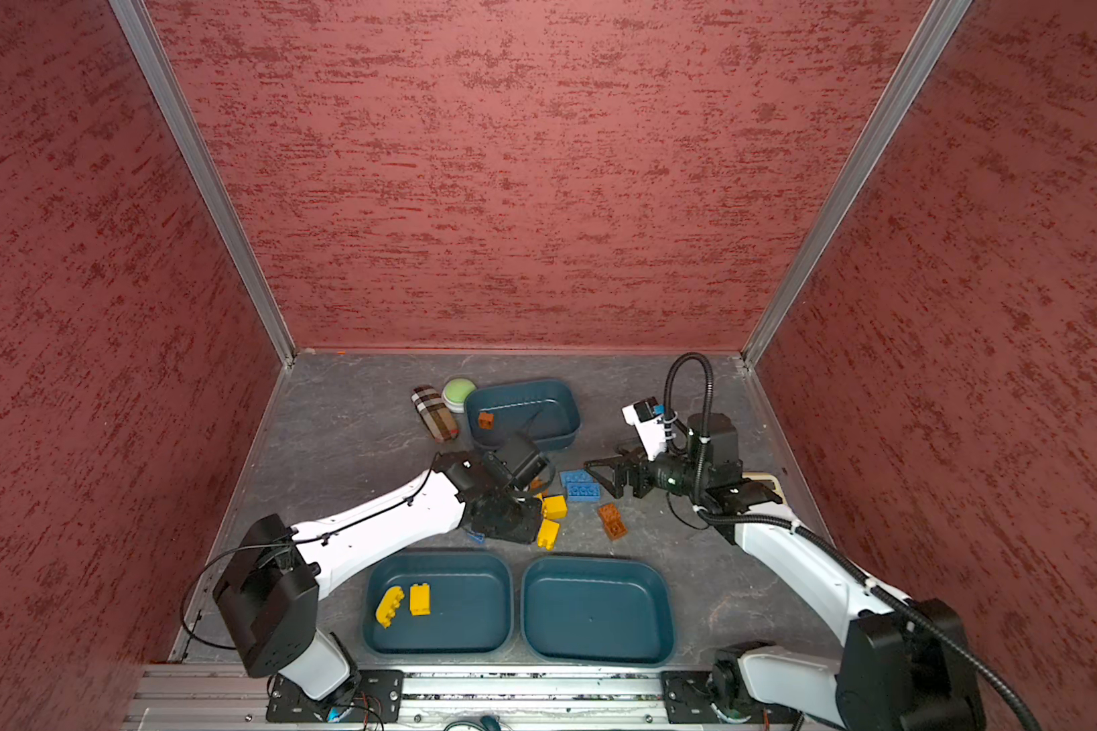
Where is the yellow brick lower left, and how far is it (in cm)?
(421, 594), 83.2 cm
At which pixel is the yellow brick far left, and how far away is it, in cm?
(386, 606), 81.2 cm
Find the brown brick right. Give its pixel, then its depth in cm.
(613, 518), 94.2 cm
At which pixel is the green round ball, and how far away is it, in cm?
(454, 394), 112.2 cm
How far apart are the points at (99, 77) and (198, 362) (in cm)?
44.9
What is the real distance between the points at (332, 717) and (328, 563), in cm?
37.2
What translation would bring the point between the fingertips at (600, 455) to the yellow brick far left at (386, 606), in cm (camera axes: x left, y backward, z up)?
36.2, 2.5, -25.0
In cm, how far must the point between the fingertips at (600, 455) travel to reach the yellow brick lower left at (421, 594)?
38.9
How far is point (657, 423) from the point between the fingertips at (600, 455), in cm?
12.9
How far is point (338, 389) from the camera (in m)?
1.168
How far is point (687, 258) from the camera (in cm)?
106.9
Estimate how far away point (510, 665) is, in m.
0.789
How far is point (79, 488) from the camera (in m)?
0.650
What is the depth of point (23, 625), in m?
0.574
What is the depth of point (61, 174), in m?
0.631
